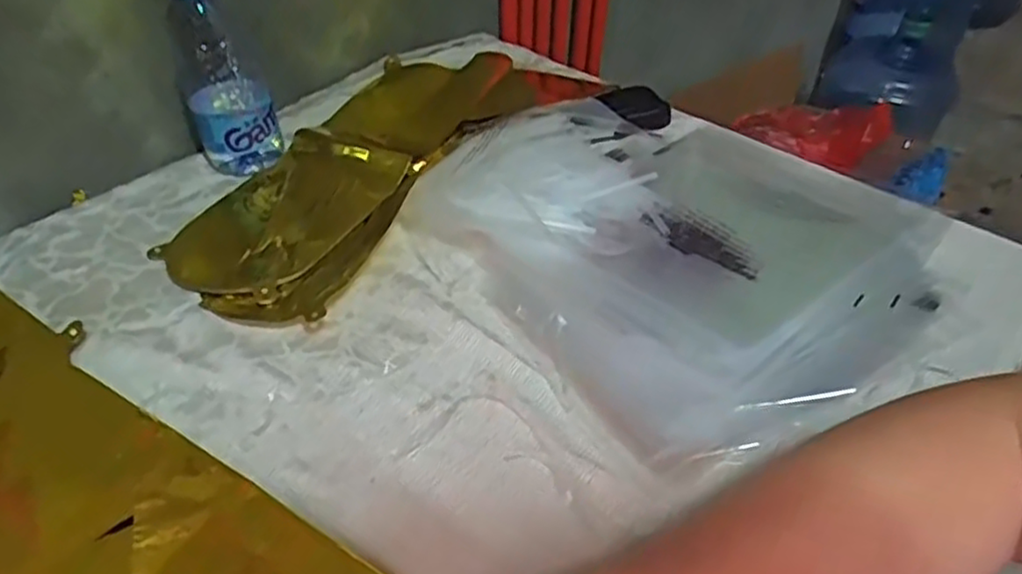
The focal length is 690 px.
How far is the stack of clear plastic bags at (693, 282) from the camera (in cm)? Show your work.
Opposite edges: (511, 117), (828, 421)
Physical size ≈ 31.7 cm
Size in pixels = √((828 - 511)² + (421 - 117)²) = 439 px
Distance = focal length · physical size / size in pixels = 690 · 31.7 / 439 = 49.8 cm
